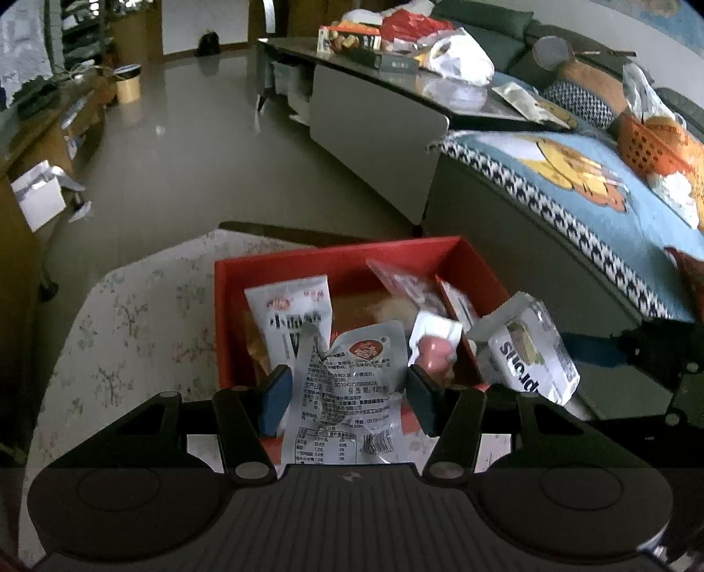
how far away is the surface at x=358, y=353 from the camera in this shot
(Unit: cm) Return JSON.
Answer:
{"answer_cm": 15.2}
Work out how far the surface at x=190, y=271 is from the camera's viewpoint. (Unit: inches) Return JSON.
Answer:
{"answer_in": 15.4}
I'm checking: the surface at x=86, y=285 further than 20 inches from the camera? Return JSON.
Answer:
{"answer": true}
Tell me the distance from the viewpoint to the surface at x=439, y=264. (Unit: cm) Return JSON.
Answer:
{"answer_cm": 39.5}
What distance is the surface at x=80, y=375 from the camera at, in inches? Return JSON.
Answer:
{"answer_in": 10.4}
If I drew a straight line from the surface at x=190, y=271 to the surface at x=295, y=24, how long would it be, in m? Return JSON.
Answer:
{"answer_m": 3.686}
